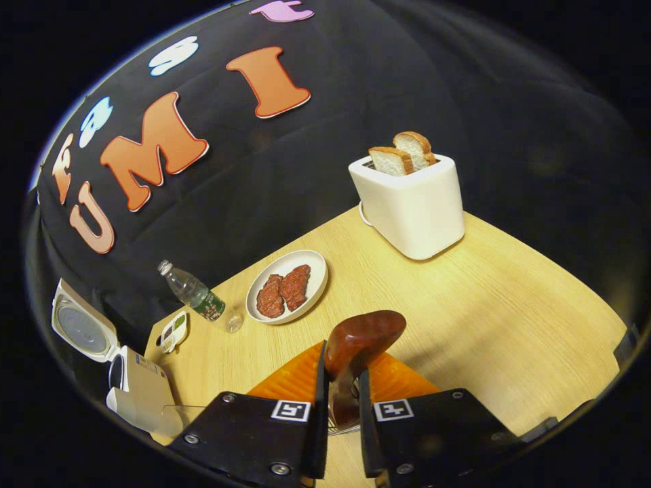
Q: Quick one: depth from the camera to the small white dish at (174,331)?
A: 519 millimetres.
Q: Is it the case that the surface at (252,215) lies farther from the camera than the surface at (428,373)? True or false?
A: True.
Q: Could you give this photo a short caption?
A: Gripper's view of a tabletop breakfast scene
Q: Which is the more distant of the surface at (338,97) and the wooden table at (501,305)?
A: The surface at (338,97).
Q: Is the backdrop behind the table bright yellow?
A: No, the backdrop is black.
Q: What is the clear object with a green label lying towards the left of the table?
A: A plastic bottle
